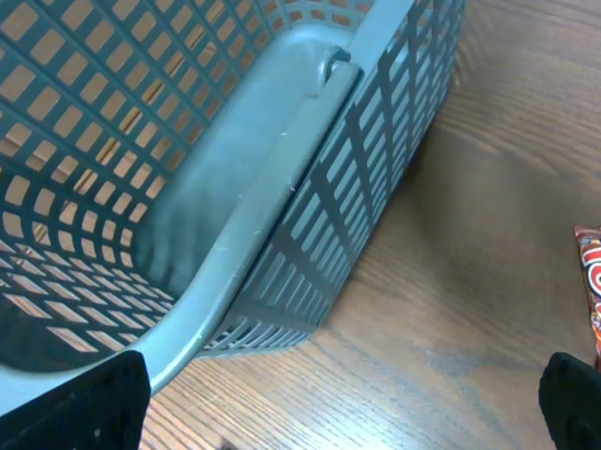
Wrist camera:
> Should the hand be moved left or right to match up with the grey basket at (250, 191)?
Pretty sure it's left.
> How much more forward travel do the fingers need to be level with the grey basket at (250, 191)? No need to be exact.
The grey basket at (250, 191) is 7 centimetres ahead.
